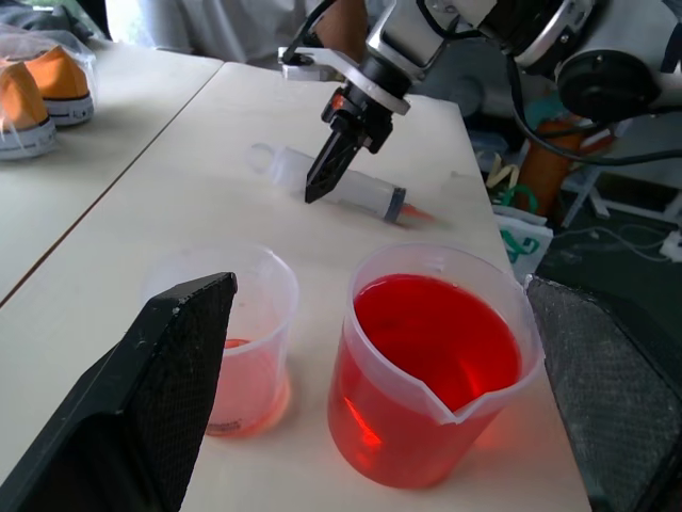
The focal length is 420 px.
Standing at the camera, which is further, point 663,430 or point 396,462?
point 396,462

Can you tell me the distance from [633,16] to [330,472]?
13.86 inches

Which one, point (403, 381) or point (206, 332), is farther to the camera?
point (403, 381)

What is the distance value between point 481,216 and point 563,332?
38.1 centimetres

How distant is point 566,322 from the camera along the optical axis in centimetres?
8.3

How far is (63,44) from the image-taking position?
1.423 feet

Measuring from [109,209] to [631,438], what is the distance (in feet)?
1.275

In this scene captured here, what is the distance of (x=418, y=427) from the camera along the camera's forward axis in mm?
183

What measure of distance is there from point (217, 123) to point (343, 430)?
413 millimetres

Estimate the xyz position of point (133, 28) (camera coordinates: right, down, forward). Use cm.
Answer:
(-42.4, -47.5, 85.1)

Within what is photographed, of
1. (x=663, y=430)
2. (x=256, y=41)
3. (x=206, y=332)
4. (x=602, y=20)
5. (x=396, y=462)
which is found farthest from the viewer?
(x=256, y=41)

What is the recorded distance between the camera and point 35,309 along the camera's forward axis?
274mm

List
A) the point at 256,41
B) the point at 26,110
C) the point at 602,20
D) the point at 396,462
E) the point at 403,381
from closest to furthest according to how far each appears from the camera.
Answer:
1. the point at 403,381
2. the point at 396,462
3. the point at 602,20
4. the point at 26,110
5. the point at 256,41

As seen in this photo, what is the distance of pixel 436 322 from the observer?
0.778ft

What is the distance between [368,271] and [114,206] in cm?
26.6

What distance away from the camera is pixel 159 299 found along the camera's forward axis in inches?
3.06

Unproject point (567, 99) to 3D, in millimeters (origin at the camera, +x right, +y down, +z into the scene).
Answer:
(166, -117, 304)

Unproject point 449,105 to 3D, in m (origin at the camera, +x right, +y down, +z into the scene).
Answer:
(0.177, -0.251, 0.681)

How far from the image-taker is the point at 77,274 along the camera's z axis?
0.987ft

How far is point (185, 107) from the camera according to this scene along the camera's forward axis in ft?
1.749

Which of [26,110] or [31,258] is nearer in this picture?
[31,258]

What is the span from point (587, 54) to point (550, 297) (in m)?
0.276

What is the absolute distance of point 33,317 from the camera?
269mm
